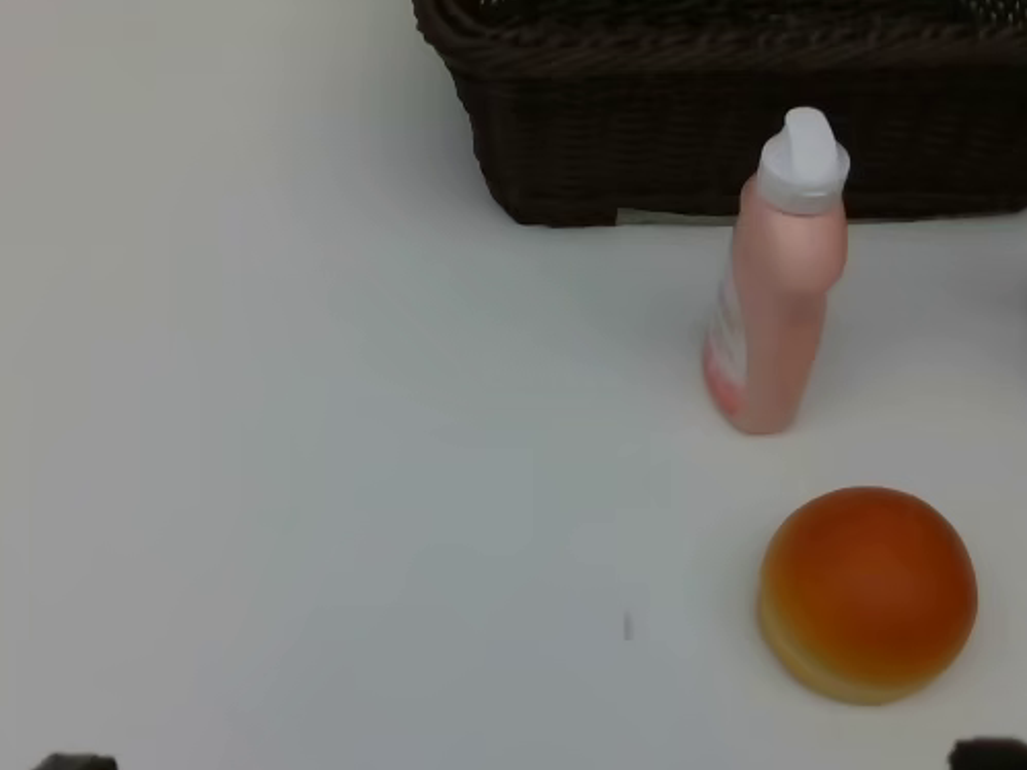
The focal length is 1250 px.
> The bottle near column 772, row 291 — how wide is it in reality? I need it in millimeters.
36 mm wide.
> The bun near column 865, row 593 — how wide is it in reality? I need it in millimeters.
66 mm wide.
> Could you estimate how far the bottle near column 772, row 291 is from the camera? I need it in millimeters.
The depth is 421 mm.
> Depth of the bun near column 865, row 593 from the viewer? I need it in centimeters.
Maybe 38.5 cm.
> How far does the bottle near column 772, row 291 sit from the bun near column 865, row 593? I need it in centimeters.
Somewhere around 10.6 cm.
